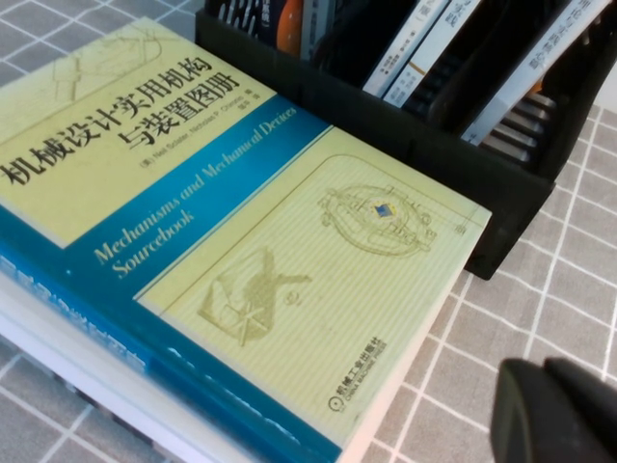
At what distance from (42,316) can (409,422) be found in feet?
0.65

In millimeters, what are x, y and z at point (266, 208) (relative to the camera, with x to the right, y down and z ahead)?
(-22, -19, 315)

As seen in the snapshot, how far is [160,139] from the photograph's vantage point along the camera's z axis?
0.34 meters

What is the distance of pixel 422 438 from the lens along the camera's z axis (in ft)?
1.05

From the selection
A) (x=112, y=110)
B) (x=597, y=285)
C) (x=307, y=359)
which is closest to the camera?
(x=307, y=359)

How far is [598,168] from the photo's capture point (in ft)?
1.67

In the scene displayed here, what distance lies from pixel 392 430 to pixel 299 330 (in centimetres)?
9.3

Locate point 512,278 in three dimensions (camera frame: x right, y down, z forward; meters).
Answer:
(0.143, 0.024, 0.408)

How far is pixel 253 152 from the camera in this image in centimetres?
34.1

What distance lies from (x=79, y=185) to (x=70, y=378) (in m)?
0.10

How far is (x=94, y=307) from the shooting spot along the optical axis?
0.856ft

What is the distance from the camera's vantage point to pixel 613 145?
0.54 meters

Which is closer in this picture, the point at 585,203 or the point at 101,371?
the point at 101,371

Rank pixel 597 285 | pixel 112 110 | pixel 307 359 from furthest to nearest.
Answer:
1. pixel 597 285
2. pixel 112 110
3. pixel 307 359

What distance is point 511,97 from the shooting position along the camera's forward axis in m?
0.38

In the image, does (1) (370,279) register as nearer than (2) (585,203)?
Yes

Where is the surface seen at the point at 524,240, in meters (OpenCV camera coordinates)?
(0.161, -0.003, 0.434)

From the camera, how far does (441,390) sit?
340 mm

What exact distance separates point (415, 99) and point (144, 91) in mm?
177

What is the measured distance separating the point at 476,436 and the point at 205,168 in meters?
0.21

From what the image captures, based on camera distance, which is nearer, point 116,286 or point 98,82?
point 116,286

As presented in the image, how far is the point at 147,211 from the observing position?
0.982 feet

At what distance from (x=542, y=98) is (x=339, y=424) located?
438 millimetres
